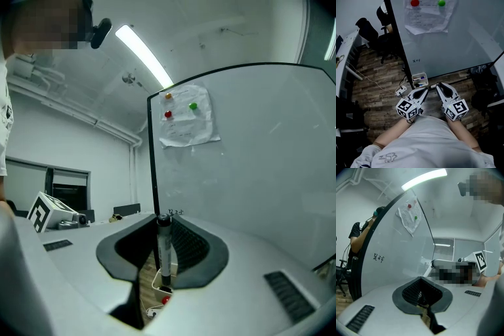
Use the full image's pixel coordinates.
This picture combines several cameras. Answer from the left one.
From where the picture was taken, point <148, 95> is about 2.12 m away.
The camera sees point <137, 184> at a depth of 2.78 m.
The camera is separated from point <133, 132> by 2.59 m.
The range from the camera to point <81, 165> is 1.61 m.
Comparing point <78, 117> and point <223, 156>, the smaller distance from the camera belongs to point <223, 156>.
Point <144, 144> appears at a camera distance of 2.96 m.
